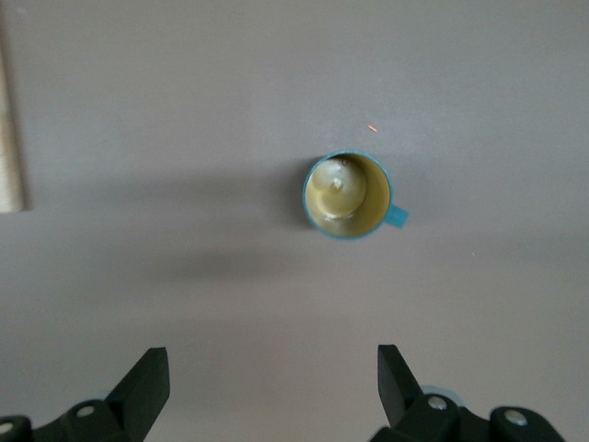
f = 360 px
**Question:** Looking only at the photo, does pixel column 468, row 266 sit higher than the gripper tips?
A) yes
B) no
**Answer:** A

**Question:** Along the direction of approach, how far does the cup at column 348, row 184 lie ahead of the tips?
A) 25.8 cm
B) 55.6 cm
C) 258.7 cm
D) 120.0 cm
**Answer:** A

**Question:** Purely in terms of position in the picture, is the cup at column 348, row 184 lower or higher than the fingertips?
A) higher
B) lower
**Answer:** A

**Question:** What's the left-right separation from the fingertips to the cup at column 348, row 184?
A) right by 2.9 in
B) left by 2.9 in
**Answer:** A

